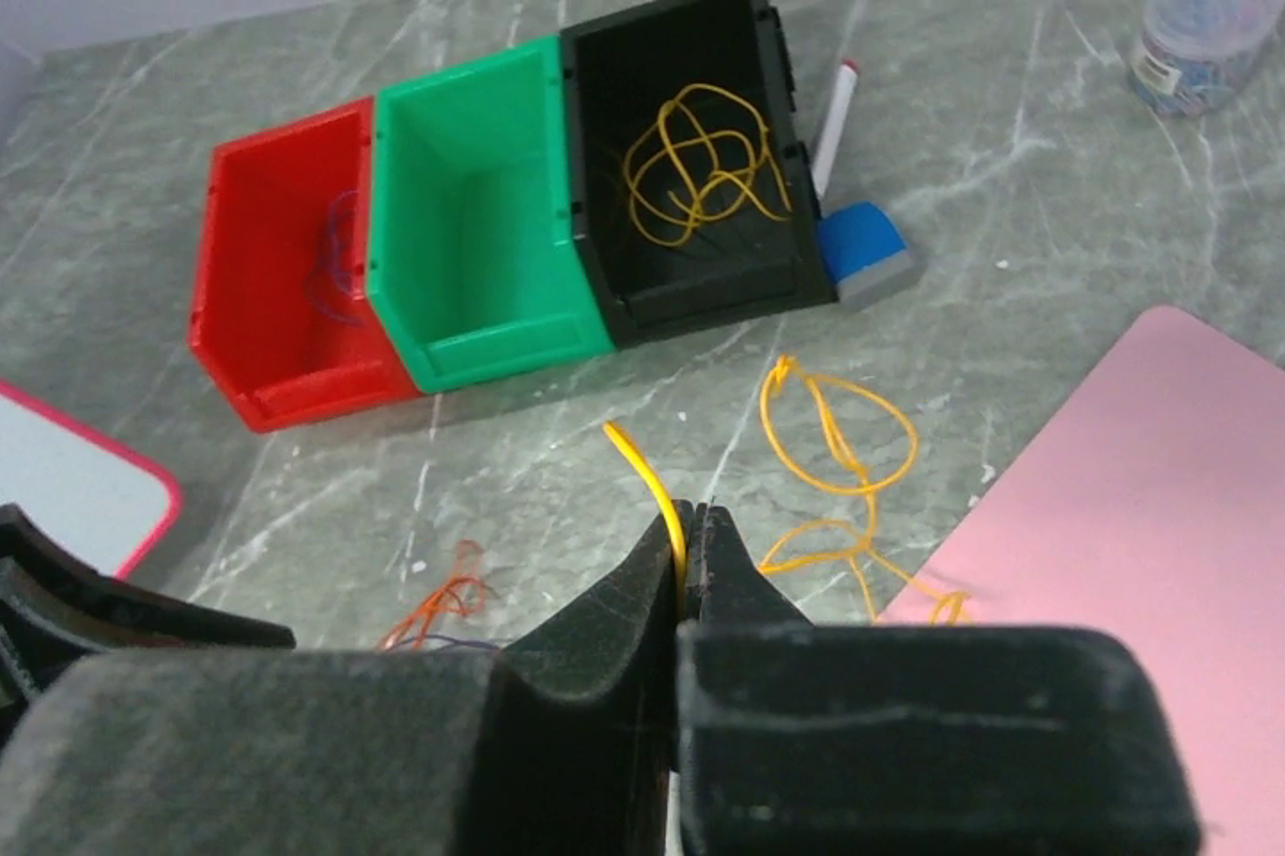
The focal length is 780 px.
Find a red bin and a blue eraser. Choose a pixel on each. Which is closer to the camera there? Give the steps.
Red bin: pixel (290, 346), depth: about 50.6 cm
Blue eraser: pixel (873, 266), depth: about 41.0 cm
Depths: 41.0 < 50.6
Closer: blue eraser
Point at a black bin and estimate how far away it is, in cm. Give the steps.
Position in the image: (743, 275)
Edge pixels: (573, 187), (799, 142)
Size in pixels = sqrt((799 - 573)^2 + (187 - 142)^2) = 230 px
Physical size: about 11.8 cm
Depth = focal length * physical size / size in pixels = 780 * 11.8 / 230 = 40.0 cm
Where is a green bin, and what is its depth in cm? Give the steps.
Position in the image: (479, 295)
Edge pixels: (445, 69), (499, 375)
Size in pixels = sqrt((499 - 445)^2 + (375 - 69)^2) = 311 px
Physical size: about 18.5 cm
Depth = focal length * physical size / size in pixels = 780 * 18.5 / 311 = 46.4 cm
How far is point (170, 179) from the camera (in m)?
0.615
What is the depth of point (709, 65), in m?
0.462
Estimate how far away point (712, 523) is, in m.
0.126
